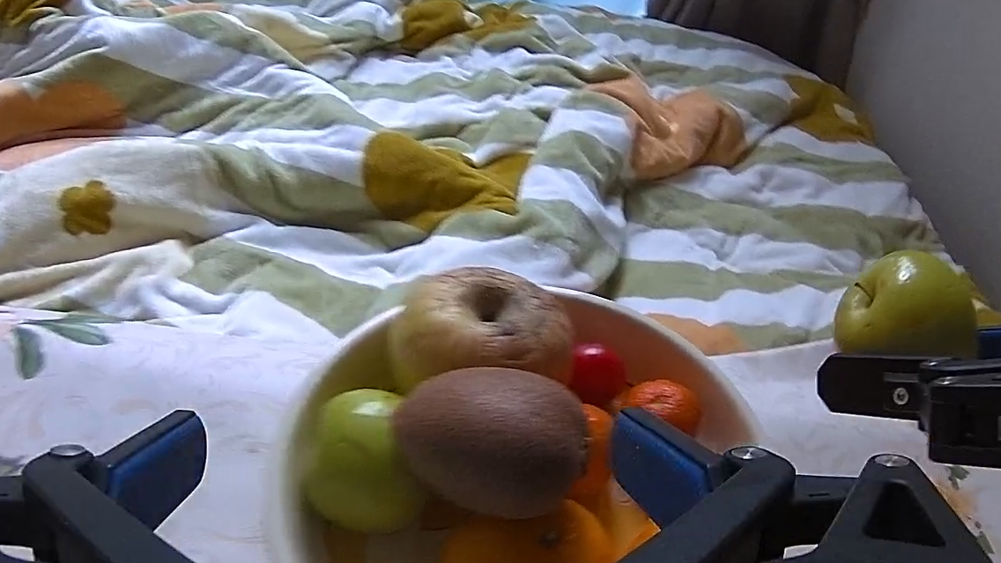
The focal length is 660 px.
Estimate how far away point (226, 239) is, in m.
0.642
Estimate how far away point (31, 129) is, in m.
0.719
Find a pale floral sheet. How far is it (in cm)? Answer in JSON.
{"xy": [2, 385], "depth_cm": 28.4}
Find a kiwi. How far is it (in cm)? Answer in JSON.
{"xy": [496, 441], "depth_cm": 18.1}
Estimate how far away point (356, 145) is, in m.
0.676
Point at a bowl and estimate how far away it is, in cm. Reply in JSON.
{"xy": [653, 353], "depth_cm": 27.8}
